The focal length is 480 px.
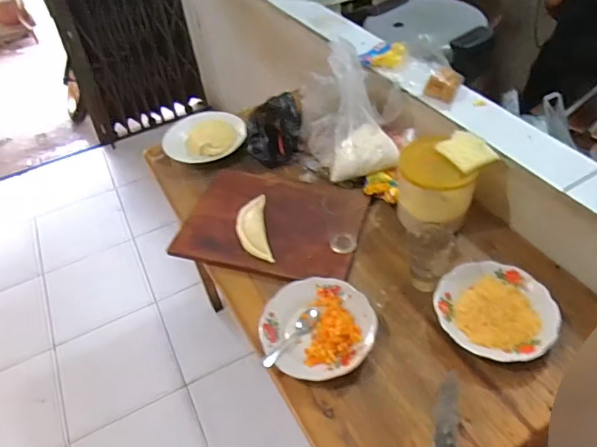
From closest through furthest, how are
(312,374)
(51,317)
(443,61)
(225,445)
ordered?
1. (312,374)
2. (443,61)
3. (225,445)
4. (51,317)

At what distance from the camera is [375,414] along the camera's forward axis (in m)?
0.769

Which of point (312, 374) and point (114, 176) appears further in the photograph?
point (114, 176)

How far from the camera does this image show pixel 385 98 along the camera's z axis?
3.700 feet

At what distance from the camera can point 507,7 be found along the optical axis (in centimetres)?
169.9

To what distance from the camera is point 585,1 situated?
1458mm

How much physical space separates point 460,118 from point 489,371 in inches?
21.38

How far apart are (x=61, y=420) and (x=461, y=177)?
148.6 centimetres

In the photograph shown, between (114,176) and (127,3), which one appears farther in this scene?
(114,176)

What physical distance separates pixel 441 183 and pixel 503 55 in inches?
45.65

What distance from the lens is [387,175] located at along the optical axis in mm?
1093

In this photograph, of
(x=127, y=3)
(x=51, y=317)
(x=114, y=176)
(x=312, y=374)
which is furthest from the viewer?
(x=114, y=176)

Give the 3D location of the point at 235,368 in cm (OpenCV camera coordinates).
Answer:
(-20.8, 47.6, 156.1)

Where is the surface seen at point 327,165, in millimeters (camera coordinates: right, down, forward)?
(68, -139, 1137)

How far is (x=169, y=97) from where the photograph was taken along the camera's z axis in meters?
2.507

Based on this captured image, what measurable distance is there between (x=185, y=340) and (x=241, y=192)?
0.856 metres

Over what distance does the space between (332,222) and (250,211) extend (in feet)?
0.595

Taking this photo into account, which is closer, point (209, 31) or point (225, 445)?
point (225, 445)

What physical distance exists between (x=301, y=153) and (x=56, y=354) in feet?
3.921

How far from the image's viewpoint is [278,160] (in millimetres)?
1234

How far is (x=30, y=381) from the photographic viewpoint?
5.464ft

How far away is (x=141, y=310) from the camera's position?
1.819 m

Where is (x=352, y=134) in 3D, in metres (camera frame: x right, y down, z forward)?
(0.125, -0.205, 1.090)
